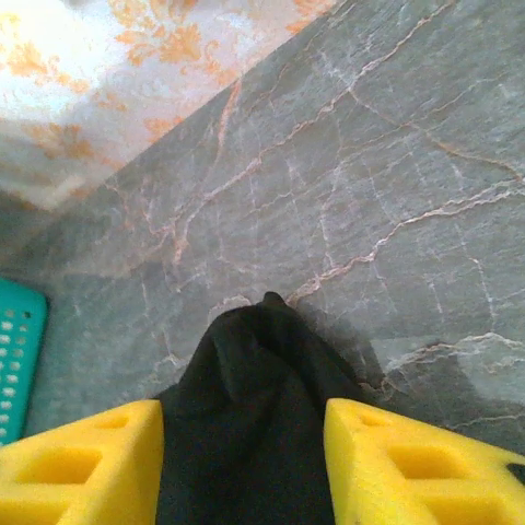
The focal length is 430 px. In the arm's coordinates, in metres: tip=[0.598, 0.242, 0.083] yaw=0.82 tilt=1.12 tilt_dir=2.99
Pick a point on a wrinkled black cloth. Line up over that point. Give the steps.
Wrinkled black cloth: pixel (244, 462)
Spot straight below the gripper: (384, 422)
Gap right in the picture ≈ -0.029 m
Gap up in the picture ≈ -0.010 m
Picture right, in the arm's axes = (cos(yaw), sin(yaw)) = (cos(0.82), sin(0.82)) = (0.682, 0.731)
Picture up, in the arm's axes = (-sin(yaw), cos(yaw)) = (-0.731, 0.682)
Move = gap right × picture right + gap up × picture up = -0.029 × (0.682, 0.731) + (-0.010) × (-0.731, 0.682) = (-0.012, -0.028) m
Goal = tip + move = (0.598, 0.242) + (-0.012, -0.028) = (0.586, 0.214) m
Length of the move = √((-0.012)² + (-0.028)²) = 0.030 m
Lined up to begin with (within 0.02 m)? 0.030 ≥ 0.02, so no
